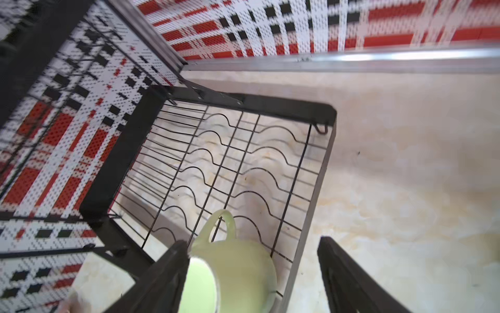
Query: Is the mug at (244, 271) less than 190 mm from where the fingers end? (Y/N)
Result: Y.
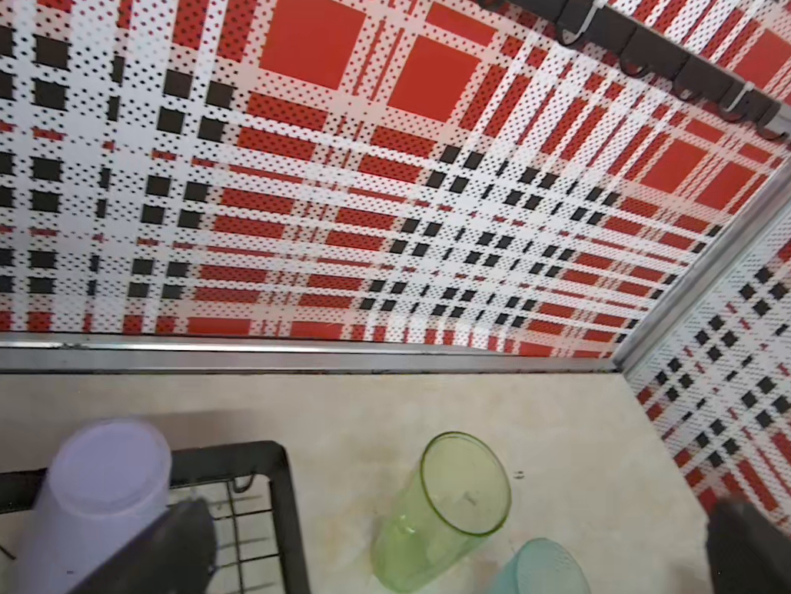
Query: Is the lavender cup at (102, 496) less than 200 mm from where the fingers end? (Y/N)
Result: N.
